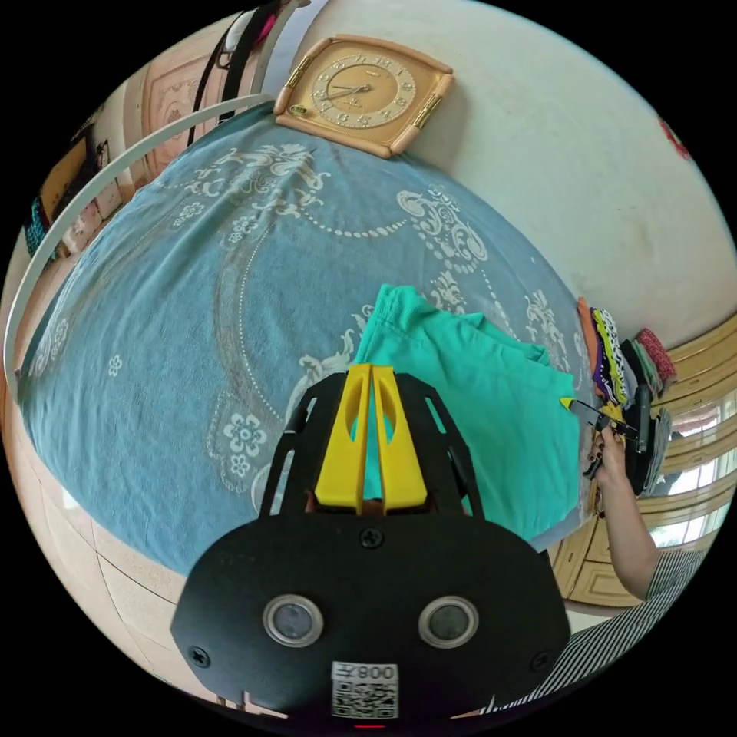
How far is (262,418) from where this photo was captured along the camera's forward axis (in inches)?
12.59

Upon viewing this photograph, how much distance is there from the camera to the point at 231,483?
0.895ft

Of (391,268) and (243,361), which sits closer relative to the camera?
(243,361)

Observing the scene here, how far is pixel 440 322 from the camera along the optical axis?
0.482 m

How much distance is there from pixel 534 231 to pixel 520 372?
115.9 cm

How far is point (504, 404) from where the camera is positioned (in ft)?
1.685

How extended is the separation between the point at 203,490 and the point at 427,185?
1.227 metres

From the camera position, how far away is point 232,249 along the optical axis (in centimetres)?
35.8

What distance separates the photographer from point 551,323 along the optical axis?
86.1 centimetres

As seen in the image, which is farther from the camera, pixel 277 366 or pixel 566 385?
pixel 566 385

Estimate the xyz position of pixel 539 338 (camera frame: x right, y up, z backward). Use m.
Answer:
(0.717, 0.162, -0.756)

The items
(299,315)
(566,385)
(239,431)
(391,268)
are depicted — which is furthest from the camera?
(566,385)

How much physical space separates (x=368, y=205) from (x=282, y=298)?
1.414 feet

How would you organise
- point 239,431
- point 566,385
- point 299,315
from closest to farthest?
1. point 239,431
2. point 299,315
3. point 566,385

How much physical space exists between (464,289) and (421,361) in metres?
0.360

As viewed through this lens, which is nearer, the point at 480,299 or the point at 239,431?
the point at 239,431

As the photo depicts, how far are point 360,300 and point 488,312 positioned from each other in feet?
1.453

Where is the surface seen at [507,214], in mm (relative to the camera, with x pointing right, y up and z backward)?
(831, 988, -943)

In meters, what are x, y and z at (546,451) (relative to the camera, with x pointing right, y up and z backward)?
(0.595, -0.259, -0.569)

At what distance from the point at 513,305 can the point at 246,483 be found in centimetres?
97.2

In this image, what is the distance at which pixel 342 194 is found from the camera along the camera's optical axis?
1.676ft

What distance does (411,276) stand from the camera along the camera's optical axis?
0.526 m

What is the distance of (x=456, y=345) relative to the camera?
49.5 cm
